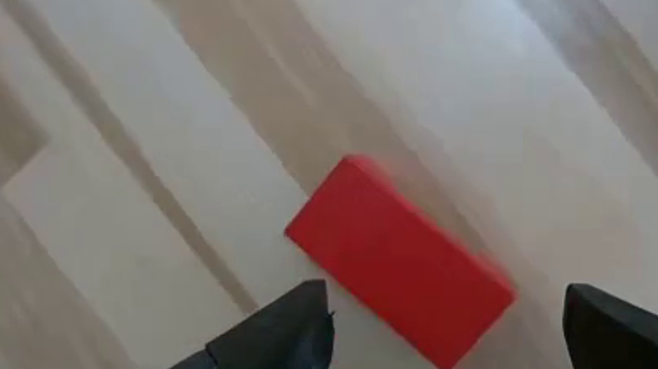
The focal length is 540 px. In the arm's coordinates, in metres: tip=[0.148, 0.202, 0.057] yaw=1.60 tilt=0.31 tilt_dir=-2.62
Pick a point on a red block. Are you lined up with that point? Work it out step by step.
Red block: at (399, 261)
Where the gripper would land: (458, 271)
Offset right in the picture ≈ -0.016 m
Offset up in the picture ≈ 0.002 m
Picture right, in the arm's axes = (cos(yaw), sin(yaw)) = (cos(1.60), sin(1.60)) = (-0.029, 1.000)
Picture up, in the arm's axes = (-sin(yaw), cos(yaw)) = (-1.000, -0.029)
Move = offset right × picture right + offset up × picture up = -0.016 × (-0.029, 1.000) + 0.002 × (-1.000, -0.029) = (-0.002, -0.016) m
Goal = tip + move = (0.148, 0.202) + (-0.002, -0.016) = (0.146, 0.186) m
Distance to move = √((-0.002)² + (-0.016)²) = 0.016 m
Lined up (within 0.02 m)? 0.016 < 0.02, so yes
